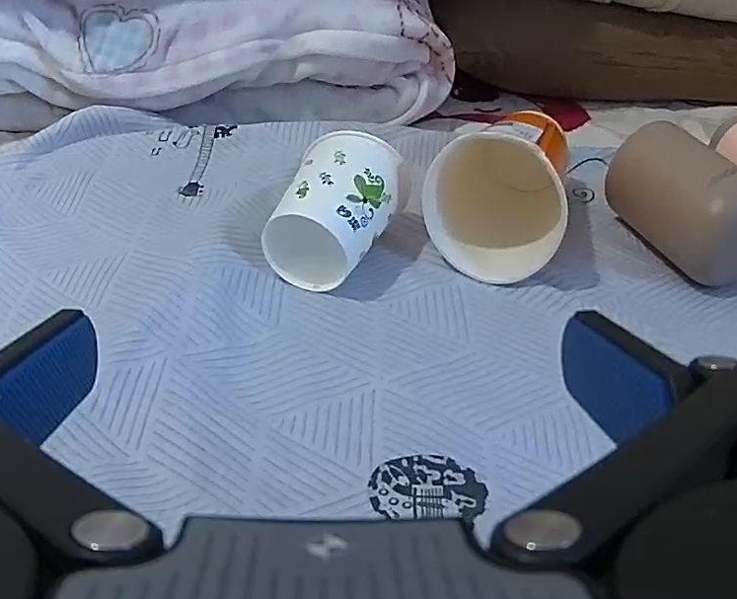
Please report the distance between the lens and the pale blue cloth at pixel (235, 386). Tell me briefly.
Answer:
About 34.5 centimetres.
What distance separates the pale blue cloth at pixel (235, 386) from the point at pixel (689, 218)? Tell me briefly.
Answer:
Approximately 28.2 centimetres.
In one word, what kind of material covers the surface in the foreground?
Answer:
Fabric
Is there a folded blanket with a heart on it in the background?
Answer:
Yes, there is.
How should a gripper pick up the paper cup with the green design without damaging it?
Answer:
Grip it gently around its sides so that the thin wall isn't crushed.
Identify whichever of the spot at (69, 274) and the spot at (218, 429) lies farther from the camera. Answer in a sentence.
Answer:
The spot at (69, 274) is the farther one.
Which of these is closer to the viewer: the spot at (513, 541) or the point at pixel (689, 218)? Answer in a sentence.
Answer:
The spot at (513, 541) is closer to the camera.
